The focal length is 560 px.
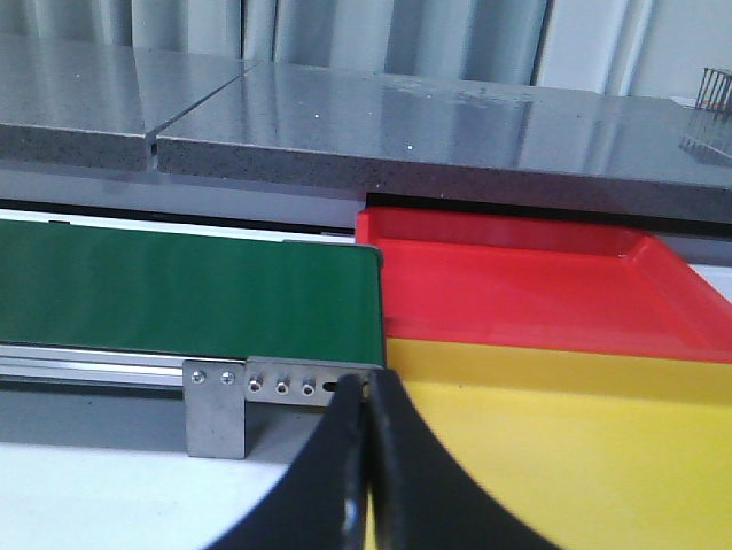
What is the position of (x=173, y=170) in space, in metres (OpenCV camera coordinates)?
(-0.200, -0.109, 0.586)

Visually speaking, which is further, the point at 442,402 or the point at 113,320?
the point at 442,402

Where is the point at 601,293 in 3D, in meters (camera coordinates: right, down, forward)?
(0.229, 0.018, 0.554)

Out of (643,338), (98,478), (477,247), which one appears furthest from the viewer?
(477,247)

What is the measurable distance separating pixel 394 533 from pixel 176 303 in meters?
0.308

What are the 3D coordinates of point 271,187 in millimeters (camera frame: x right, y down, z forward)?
(-102, -94, 607)

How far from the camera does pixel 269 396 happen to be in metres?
0.310

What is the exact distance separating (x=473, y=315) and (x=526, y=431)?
14.2cm

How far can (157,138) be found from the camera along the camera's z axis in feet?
1.875

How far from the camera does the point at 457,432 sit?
14.43 inches

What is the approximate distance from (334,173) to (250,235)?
0.116m

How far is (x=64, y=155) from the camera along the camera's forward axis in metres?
0.577

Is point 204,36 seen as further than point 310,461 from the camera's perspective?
Yes

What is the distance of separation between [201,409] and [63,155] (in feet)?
1.283

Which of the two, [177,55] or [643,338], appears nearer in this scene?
[643,338]

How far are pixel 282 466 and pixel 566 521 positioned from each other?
0.160 metres

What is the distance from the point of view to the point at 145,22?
1132 mm

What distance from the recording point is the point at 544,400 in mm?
402

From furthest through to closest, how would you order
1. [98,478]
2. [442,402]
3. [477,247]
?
1. [477,247]
2. [442,402]
3. [98,478]

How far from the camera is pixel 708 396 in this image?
412 mm

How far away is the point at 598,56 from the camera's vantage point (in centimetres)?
110.6

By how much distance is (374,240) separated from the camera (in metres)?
0.604

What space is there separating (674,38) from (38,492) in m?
1.240
